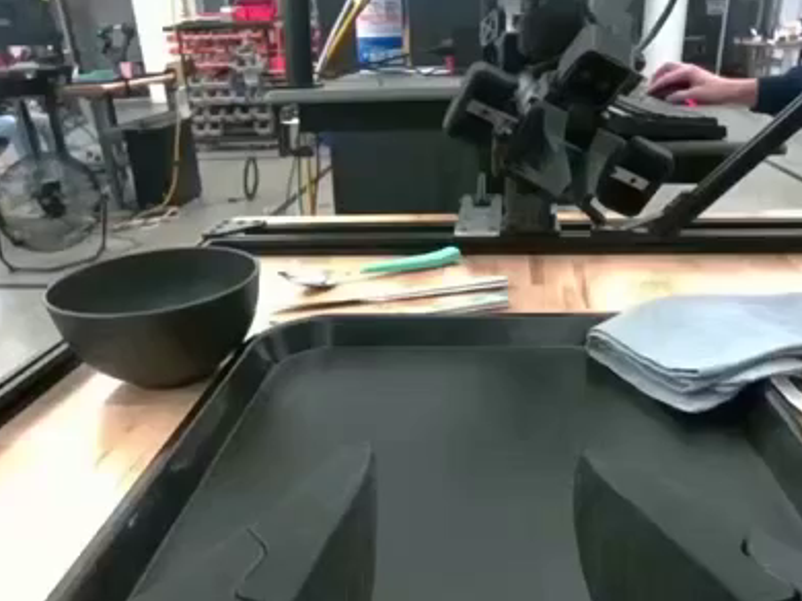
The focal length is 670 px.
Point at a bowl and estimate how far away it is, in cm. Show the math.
Pixel: (169, 311)
Edges: (59, 330), (253, 308)
Size in the image = sqrt((253 - 59)^2 + (330 - 308)^2) = 195 px
True size: about 13.0 cm
Depth = focal length * true size / size in the image = 670 * 13.0 / 195 = 44.7 cm
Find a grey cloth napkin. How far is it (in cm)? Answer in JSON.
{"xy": [689, 346], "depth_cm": 44.8}
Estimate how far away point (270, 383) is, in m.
0.497
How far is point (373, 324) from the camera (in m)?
0.546
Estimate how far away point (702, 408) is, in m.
0.417
